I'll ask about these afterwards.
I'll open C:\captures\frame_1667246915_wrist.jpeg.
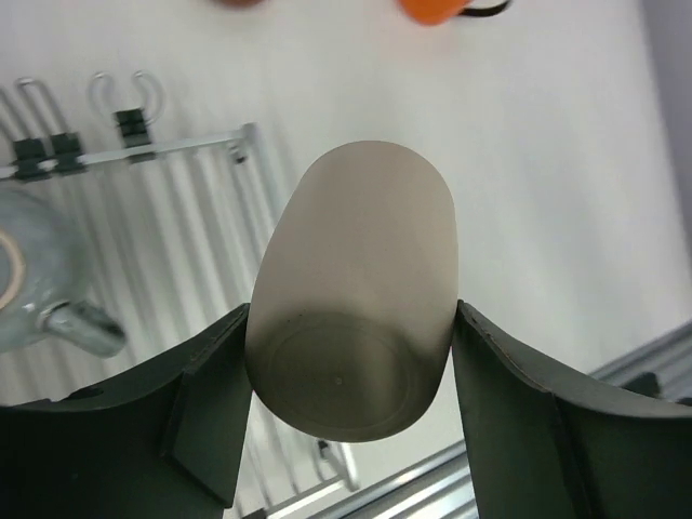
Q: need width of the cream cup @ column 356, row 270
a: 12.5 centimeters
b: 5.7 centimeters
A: b
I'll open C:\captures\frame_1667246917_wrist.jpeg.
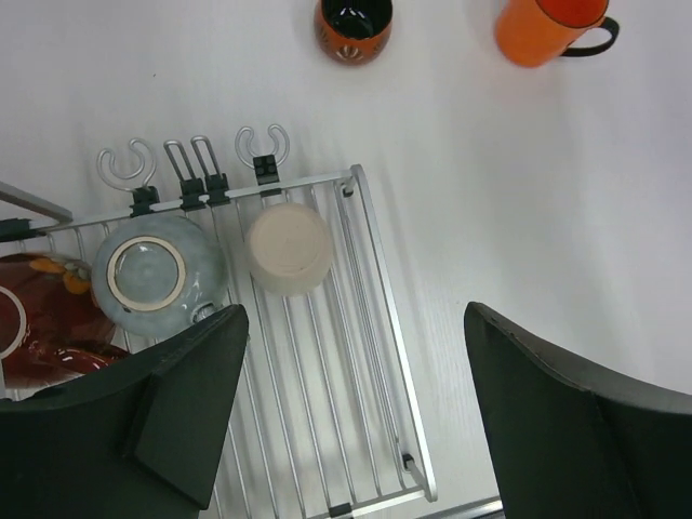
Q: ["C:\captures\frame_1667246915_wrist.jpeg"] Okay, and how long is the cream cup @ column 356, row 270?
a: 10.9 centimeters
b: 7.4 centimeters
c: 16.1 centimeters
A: a
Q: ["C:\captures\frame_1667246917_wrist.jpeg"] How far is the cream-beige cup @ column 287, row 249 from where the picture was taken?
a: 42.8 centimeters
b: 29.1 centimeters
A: b
